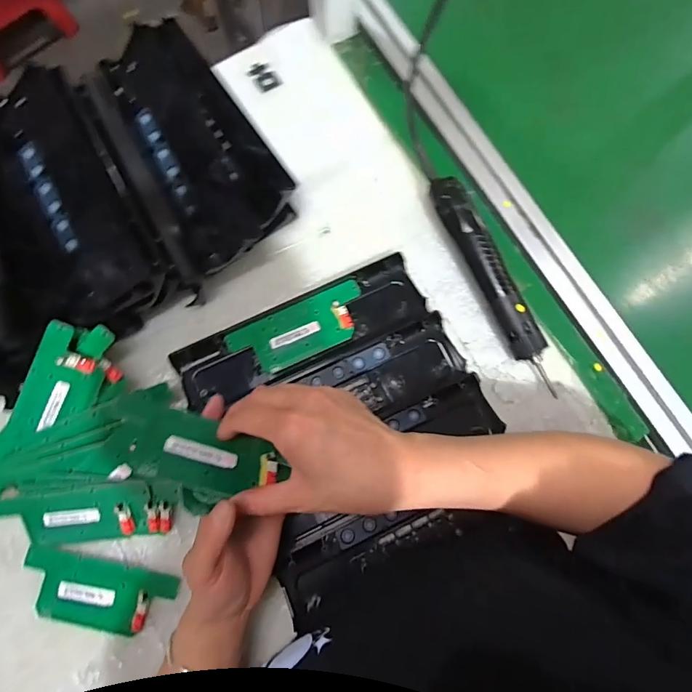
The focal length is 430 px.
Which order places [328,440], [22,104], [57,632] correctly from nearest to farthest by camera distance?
[328,440] < [57,632] < [22,104]

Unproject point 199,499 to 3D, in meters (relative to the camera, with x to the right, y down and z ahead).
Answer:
(-0.095, 0.100, 0.283)

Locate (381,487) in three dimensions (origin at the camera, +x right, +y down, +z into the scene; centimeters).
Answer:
(2.2, 8.5, 26.1)

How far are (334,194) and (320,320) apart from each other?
0.481 feet

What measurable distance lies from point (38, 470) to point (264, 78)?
47.3cm

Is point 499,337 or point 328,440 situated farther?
point 499,337

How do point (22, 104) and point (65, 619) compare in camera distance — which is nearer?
point (65, 619)

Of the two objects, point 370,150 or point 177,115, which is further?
point 370,150

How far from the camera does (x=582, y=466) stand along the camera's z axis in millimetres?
291

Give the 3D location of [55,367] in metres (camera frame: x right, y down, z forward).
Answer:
(-0.246, 0.018, 0.368)

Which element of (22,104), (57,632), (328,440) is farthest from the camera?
(22,104)

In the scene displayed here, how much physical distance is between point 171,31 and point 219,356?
1.091ft

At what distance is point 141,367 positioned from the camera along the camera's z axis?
0.426 meters

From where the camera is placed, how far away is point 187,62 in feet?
1.433

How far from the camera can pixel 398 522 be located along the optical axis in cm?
39.3

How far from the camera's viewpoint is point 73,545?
1.271ft

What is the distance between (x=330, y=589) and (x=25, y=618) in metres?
0.259

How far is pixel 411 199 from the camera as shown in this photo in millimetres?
466

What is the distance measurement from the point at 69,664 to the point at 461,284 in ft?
1.626

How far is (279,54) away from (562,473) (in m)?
0.537

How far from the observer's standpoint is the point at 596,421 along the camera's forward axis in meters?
0.418

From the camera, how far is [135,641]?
14.63 inches

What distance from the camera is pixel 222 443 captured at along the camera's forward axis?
0.310 m
